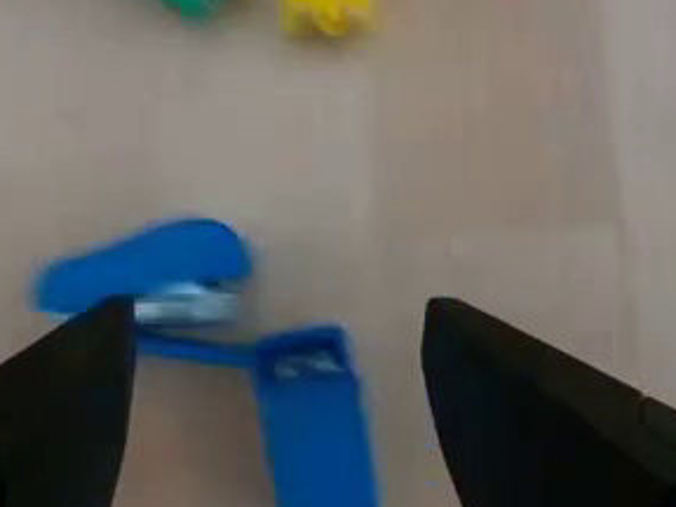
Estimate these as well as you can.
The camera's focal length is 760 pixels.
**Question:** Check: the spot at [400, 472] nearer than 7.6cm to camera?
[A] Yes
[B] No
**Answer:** [B]

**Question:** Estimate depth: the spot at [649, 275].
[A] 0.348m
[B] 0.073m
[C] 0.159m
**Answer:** [C]

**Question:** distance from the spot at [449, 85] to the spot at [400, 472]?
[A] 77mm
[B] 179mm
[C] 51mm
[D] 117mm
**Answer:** [A]

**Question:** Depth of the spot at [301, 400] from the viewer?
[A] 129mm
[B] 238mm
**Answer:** [A]

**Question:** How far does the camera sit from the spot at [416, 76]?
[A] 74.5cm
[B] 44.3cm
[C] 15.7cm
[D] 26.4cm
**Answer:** [C]

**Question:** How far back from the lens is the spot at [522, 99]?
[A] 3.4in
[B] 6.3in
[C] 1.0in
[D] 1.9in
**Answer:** [B]

